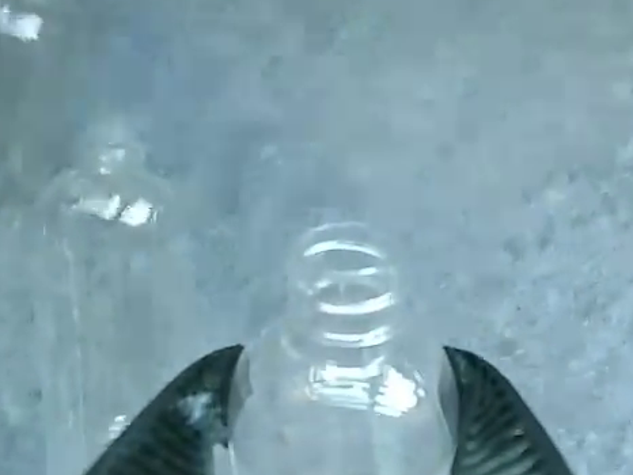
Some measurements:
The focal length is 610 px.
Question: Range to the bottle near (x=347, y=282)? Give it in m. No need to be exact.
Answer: 0.20 m

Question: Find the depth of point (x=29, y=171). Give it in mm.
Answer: 191 mm

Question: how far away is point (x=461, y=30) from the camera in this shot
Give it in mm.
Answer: 206 mm

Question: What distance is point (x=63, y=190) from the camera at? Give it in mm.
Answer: 192 mm

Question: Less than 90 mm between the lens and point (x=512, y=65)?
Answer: no

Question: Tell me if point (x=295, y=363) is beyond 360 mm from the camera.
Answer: no

